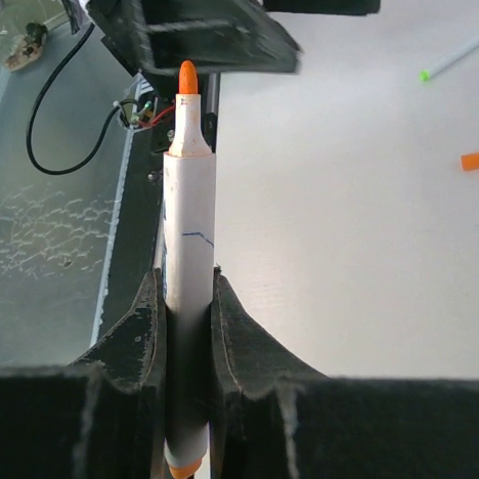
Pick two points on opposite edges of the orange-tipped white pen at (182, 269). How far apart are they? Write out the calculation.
Actual span: about 1.2 cm
Edges: (163, 269), (213, 270)
Span in pixels = sqrt((213 - 163)^2 + (270 - 269)^2) = 50 px
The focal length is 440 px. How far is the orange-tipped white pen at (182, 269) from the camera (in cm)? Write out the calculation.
Depth = focal length * actual span / span in pixels = 440 * 1.2 / 50 = 10.6 cm
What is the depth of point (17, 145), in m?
0.724
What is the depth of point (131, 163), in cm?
55.5
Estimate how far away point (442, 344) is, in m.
0.309
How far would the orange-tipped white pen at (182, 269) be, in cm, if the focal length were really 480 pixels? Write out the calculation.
Depth = focal length * actual span / span in pixels = 480 * 1.2 / 50 = 11.5 cm
